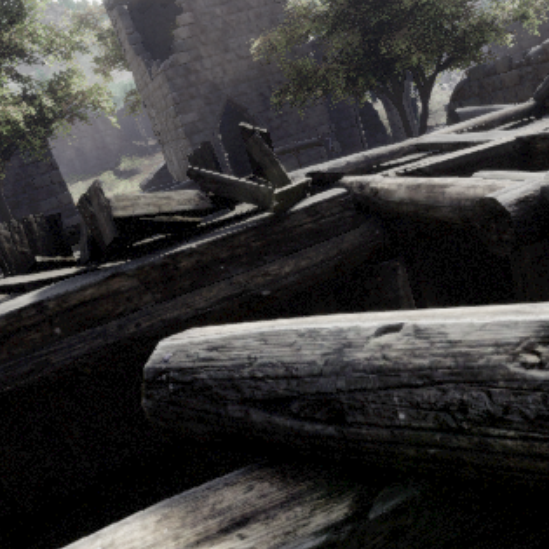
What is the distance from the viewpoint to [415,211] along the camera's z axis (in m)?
4.83

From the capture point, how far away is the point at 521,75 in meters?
14.0

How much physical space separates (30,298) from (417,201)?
350 cm

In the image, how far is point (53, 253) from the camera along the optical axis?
6.44 meters

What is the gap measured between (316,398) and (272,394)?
0.51ft

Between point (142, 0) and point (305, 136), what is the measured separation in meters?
8.90

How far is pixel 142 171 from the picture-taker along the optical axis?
47.9 metres

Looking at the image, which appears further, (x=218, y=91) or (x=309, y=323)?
(x=218, y=91)

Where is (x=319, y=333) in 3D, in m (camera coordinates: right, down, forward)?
(0.13, 0.17, 1.62)

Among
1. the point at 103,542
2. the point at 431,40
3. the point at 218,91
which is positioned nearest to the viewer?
the point at 103,542

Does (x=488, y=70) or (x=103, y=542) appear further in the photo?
(x=488, y=70)

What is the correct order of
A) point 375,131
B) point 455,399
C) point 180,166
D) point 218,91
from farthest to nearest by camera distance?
point 375,131, point 180,166, point 218,91, point 455,399

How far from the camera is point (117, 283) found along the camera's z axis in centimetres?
506

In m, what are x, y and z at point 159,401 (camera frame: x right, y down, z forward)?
(-0.39, 0.43, 1.93)

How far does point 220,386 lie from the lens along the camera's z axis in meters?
1.76

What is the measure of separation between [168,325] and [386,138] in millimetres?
25749

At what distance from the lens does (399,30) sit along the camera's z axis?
1444 centimetres

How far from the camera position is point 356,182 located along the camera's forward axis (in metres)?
5.95

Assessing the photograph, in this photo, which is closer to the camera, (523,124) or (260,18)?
(523,124)

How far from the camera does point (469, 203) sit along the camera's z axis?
13.5 ft

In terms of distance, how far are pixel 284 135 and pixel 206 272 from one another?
18155 mm

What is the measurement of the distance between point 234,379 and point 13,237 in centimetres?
515

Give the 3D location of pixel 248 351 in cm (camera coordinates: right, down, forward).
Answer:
(-8, 24, 175)
